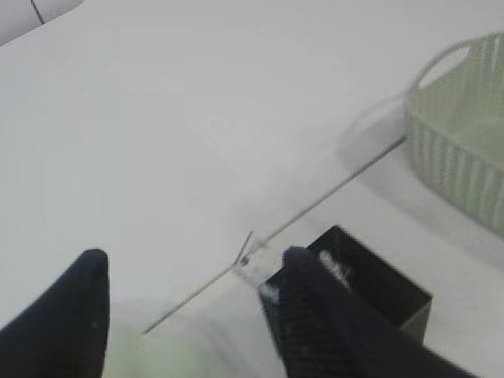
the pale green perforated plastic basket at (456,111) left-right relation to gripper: Right.
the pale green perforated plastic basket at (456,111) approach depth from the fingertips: 36 cm.
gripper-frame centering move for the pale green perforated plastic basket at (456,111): 25 cm right; 6 cm down.
